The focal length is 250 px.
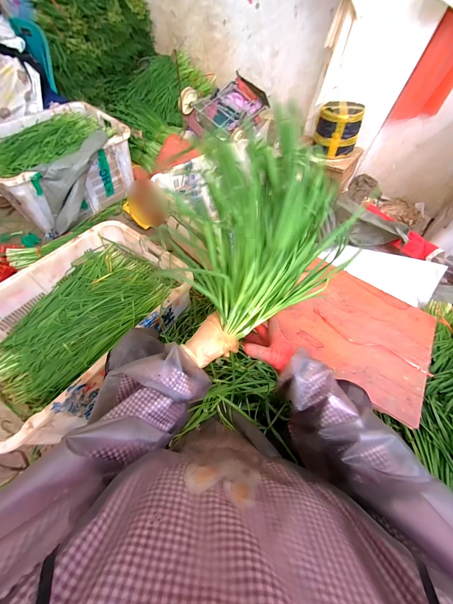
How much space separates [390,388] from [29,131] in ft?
6.07

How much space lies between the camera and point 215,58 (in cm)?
183.6

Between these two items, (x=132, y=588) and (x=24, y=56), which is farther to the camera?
(x=24, y=56)

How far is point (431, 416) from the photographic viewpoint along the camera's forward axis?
80.7 centimetres

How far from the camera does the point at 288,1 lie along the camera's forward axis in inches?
54.80

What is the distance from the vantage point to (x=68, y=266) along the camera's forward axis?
898 millimetres

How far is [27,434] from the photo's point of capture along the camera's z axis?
54.3cm

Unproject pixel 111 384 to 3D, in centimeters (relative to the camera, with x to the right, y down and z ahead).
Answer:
(-18.2, 13.1, 38.9)

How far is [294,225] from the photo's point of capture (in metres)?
0.45

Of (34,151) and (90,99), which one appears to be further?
(90,99)

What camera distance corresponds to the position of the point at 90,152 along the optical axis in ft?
3.63

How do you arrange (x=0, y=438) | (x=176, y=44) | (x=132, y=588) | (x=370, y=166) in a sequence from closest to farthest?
(x=132, y=588) → (x=0, y=438) → (x=370, y=166) → (x=176, y=44)

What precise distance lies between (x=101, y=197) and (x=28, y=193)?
0.37 meters

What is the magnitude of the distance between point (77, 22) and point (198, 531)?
2589 mm

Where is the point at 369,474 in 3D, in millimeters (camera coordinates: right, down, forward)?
(188, 227, 323)

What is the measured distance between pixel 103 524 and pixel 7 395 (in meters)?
0.76

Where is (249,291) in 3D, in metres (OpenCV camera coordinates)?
(0.039, -0.018, 0.418)

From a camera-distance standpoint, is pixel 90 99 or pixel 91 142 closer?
pixel 91 142

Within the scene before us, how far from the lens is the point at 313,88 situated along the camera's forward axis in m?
1.55

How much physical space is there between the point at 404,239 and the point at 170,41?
2.30 meters

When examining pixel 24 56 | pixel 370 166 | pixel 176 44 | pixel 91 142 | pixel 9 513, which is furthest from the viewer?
pixel 176 44

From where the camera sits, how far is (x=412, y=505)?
267mm

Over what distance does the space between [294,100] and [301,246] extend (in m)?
1.76
